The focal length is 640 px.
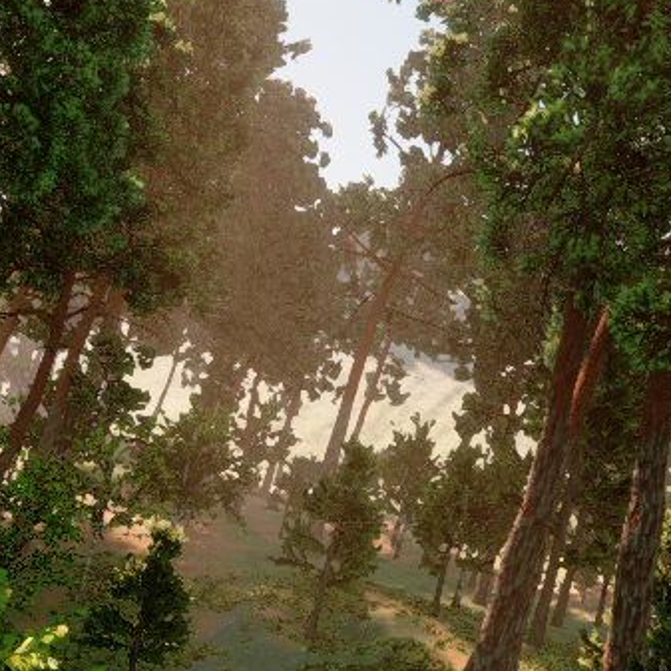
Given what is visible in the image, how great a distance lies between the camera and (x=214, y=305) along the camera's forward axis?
3551 centimetres

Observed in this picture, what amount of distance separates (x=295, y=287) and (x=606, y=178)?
38151 millimetres

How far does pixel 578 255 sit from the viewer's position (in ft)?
45.4

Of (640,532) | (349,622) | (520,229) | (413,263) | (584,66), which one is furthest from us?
(413,263)

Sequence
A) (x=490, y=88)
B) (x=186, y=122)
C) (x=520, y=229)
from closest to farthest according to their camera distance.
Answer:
(x=490, y=88)
(x=186, y=122)
(x=520, y=229)

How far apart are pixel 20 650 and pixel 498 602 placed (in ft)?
44.1

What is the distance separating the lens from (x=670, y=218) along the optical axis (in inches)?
623

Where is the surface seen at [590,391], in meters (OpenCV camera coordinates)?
(7.89, 1.84, 19.37)

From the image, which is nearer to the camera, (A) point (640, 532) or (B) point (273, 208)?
(A) point (640, 532)

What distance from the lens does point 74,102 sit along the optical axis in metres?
16.5

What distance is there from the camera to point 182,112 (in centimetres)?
3316

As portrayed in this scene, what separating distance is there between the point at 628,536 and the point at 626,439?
70.8 ft

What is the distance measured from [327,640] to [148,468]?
11.3 meters

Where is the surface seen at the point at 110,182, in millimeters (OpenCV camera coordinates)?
(-6319, -4084, 19409)

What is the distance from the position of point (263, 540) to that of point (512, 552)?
32.3m

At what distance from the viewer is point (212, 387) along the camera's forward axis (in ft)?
157

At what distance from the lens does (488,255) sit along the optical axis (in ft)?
54.2

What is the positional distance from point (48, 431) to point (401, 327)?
38.6m

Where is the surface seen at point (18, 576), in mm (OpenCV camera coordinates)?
(-14301, 11021, 27866)

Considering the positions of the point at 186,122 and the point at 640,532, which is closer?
the point at 640,532

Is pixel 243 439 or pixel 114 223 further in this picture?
pixel 243 439

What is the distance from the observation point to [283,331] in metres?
50.6

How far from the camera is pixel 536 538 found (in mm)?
14655
